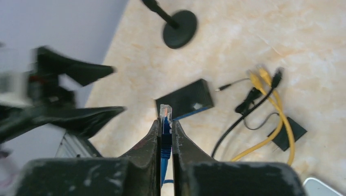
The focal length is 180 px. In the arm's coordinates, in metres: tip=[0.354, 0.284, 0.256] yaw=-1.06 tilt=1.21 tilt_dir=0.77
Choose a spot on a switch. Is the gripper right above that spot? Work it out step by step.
Switch: at (185, 99)
Spot straight below the gripper: (239, 136)
Gap right in the picture ≈ -0.108 m
Gap up in the picture ≈ 0.086 m
Picture right, in the arm's axes = (cos(yaw), sin(yaw)) = (cos(-1.06), sin(-1.06)) = (0.489, -0.872)
Picture up, in the arm's axes = (-sin(yaw), cos(yaw)) = (0.872, 0.489)
Move = gap right × picture right + gap up × picture up = -0.108 × (0.489, -0.872) + 0.086 × (0.872, 0.489) = (0.022, 0.136) m
New position = tip + move = (0.354, 0.284) + (0.022, 0.136) = (0.376, 0.420) m
Distance to move = √(0.022² + 0.136²) = 0.138 m
Lined up (within 0.02 m)? 0.138 ≥ 0.02, so no
